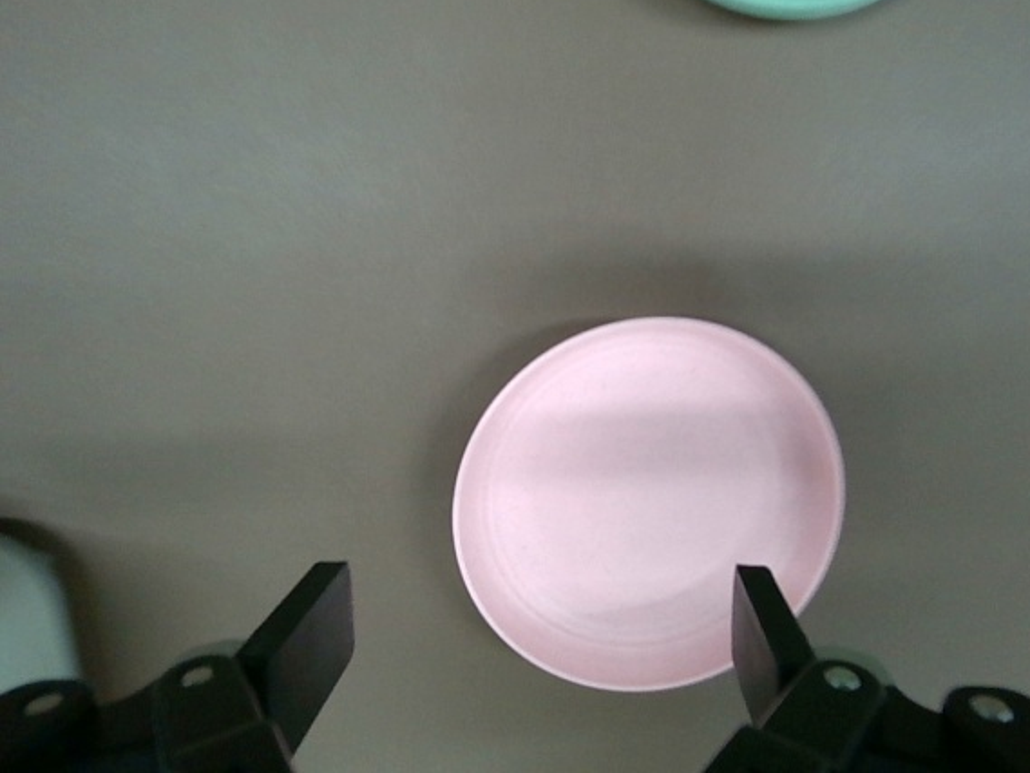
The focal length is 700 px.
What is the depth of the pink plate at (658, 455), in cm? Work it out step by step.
Physical span ≈ 20.1 cm
Opposite edges: (491, 625), (801, 378)
Span in the image = √((801 - 491)² + (625 - 378)²) = 396 px
Depth = focal length · physical span / span in the image = 700 · 20.1 / 396 = 35.5 cm
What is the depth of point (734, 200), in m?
0.35
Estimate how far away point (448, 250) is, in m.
0.34
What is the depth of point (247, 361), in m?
0.34
